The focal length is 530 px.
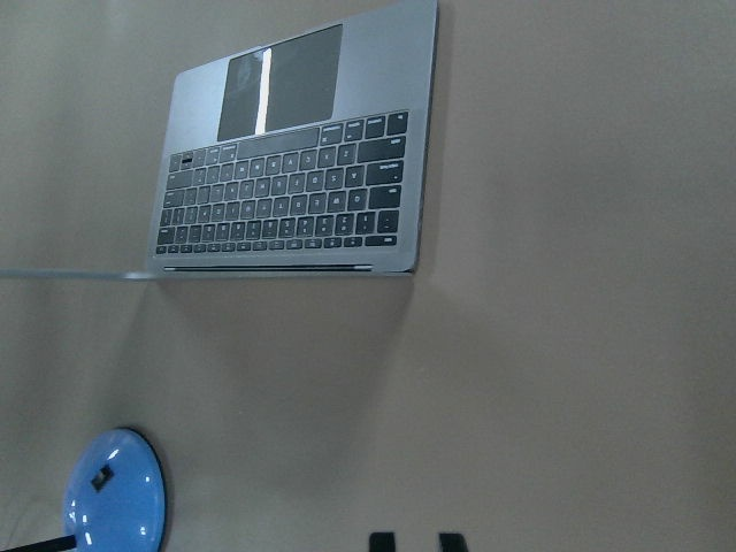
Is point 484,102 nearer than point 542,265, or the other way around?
point 542,265

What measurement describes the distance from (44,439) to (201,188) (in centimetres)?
34.3

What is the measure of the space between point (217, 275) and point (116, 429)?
186mm

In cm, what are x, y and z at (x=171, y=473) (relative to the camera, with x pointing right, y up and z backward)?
(-17.3, -17.4, -46.5)

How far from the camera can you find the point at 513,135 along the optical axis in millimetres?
347

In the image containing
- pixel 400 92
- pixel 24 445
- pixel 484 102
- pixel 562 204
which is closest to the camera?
pixel 562 204

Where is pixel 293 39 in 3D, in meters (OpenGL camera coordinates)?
(-0.067, 0.207, -0.469)

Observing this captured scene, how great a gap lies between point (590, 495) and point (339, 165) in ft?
0.911

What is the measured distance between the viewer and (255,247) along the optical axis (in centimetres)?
44.5

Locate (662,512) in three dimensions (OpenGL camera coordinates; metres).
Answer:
(0.147, -0.120, -0.266)

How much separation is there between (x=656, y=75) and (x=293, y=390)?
12.57 inches

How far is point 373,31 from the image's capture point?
16.48 inches

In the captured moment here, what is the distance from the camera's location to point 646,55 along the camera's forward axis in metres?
0.310

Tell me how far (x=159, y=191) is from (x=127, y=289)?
0.353 ft

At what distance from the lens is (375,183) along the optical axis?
0.389 m

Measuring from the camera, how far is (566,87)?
33.3 centimetres

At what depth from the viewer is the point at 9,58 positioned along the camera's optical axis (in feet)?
2.742

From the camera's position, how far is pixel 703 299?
273 mm

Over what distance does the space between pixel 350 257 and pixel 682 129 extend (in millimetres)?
221

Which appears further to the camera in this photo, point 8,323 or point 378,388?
point 8,323

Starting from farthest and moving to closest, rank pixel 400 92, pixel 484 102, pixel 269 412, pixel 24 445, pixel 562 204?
pixel 24 445, pixel 269 412, pixel 400 92, pixel 484 102, pixel 562 204

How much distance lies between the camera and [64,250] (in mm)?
635

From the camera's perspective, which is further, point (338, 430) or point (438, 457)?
point (338, 430)
